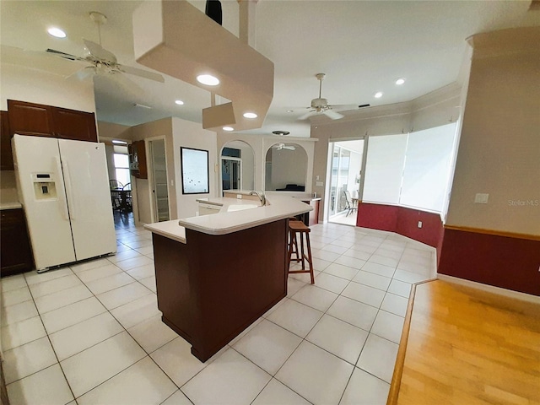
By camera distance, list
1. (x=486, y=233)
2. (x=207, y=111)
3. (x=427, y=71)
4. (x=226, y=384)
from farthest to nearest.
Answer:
(x=427, y=71)
(x=486, y=233)
(x=207, y=111)
(x=226, y=384)

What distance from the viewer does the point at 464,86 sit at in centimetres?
279

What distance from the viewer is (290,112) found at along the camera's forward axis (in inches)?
215

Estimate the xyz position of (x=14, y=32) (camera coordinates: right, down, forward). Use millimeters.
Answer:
(-2893, -1927, 2352)

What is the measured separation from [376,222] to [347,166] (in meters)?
2.30

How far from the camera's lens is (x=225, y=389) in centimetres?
140

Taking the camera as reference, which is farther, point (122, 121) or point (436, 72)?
point (122, 121)

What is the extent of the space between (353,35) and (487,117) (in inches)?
73.1

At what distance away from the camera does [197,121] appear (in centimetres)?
646

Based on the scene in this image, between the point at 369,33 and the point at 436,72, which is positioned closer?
the point at 369,33

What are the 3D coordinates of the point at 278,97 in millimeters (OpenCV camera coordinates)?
(185, -2194, 4332)

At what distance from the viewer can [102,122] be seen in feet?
16.4

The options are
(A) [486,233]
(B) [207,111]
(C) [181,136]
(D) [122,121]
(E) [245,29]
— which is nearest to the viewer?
(E) [245,29]

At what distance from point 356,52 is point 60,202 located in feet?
14.4

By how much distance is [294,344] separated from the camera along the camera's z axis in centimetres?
176

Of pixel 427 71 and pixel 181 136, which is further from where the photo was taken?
pixel 181 136

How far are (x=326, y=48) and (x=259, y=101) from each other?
74.2 inches

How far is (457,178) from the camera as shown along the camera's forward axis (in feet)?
8.75

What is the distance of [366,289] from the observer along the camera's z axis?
261cm

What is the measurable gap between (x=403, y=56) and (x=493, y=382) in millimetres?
3416

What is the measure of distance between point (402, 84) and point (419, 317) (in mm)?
3579

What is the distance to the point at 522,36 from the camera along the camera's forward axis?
2.22m

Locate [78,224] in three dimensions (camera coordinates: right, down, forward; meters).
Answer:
(-2.80, 0.31, 3.03)
